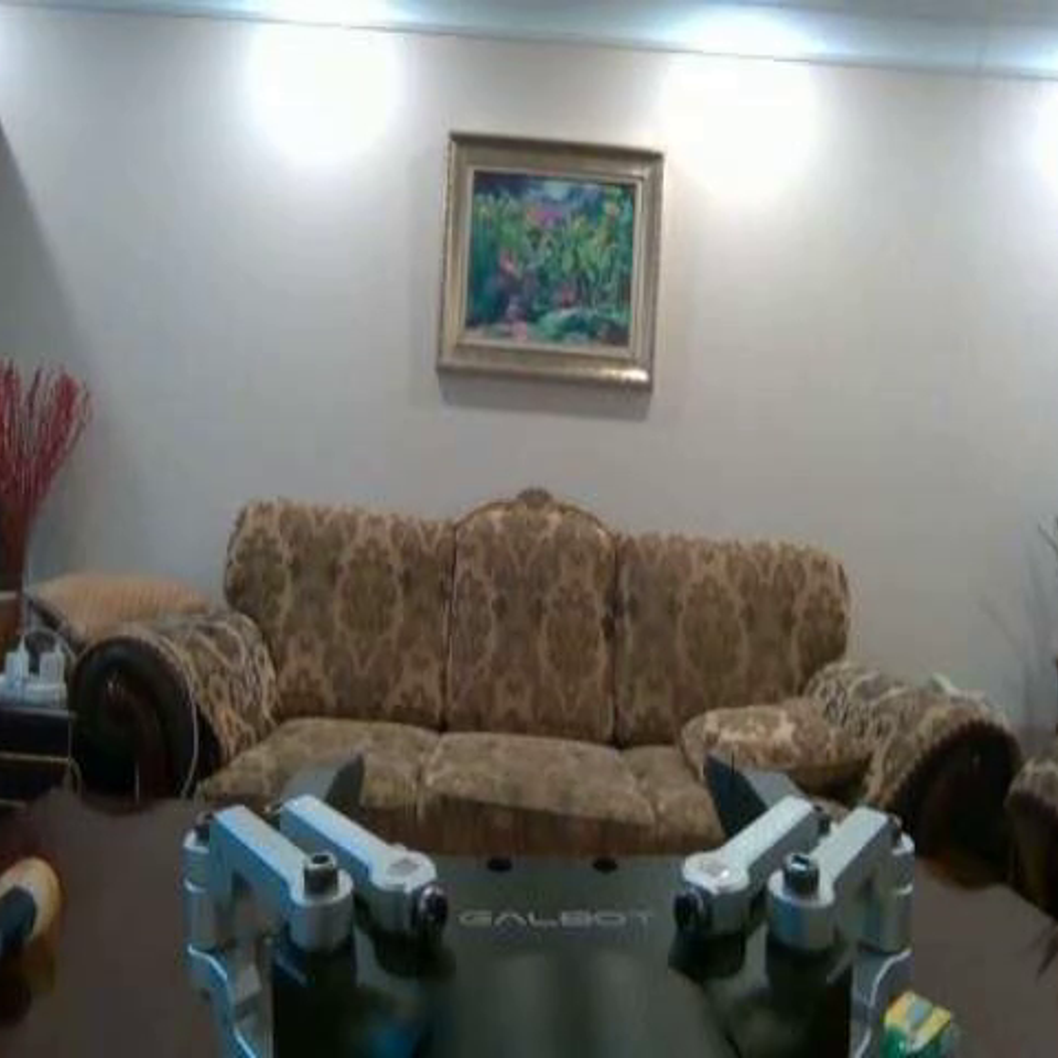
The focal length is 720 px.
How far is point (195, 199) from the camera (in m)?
2.641
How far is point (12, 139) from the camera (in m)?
2.642
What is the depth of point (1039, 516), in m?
2.616
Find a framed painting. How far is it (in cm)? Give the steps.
Location: (552, 221)
Edge pixels: (444, 253), (658, 266)
Apparent span = √((658 − 444)² + (266 − 253)²) = 214 px
Real span ≈ 78.6 cm
Distance = focal length × real span ÷ apparent span = 720 × 78.6 ÷ 214 = 264.4 cm
